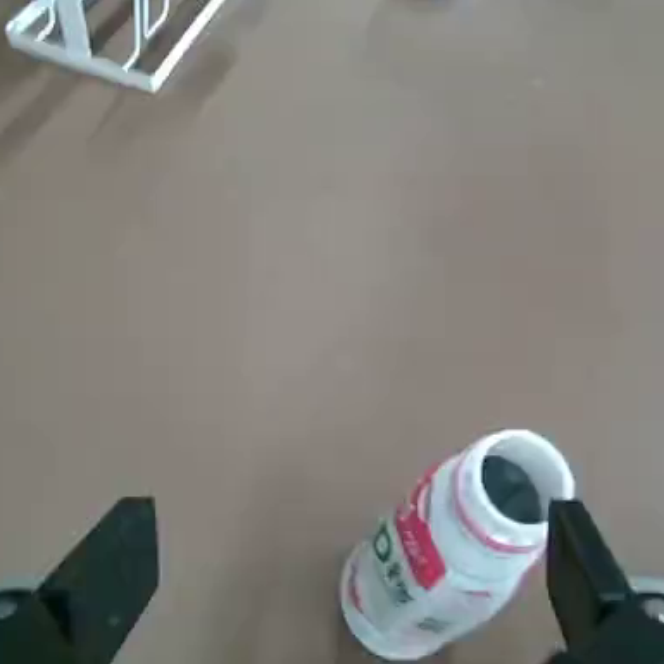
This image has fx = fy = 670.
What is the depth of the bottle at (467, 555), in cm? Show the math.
True size ~ 5.2 cm
Edges: (408, 499), (511, 596)
Size in pixels = sqrt((511 - 408)**2 + (596 - 499)**2) = 141 px
Distance = focal length * true size / size in pixels = 670 * 5.2 / 141 = 24.7 cm
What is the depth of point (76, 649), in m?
0.108
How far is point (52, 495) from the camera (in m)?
0.371
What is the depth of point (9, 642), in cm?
9.1
